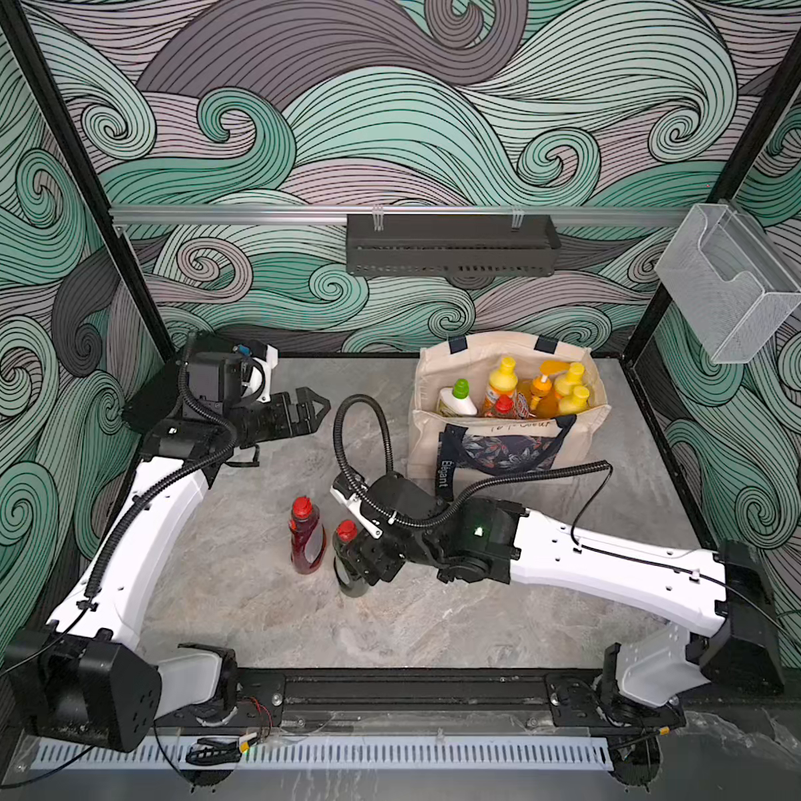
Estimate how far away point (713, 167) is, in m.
0.91
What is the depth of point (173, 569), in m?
0.89
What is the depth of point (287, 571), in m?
0.88
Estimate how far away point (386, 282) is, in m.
1.12
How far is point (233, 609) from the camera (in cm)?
84.0
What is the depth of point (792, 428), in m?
0.80
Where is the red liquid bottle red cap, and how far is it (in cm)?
(308, 542), 79.4 cm
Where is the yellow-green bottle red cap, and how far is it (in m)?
(504, 408), 0.891 m
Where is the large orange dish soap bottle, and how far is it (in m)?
(543, 398), 0.926 m
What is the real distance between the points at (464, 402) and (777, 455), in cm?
53.8
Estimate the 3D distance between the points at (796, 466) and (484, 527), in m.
0.65
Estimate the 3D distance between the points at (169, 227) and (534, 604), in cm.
102.3
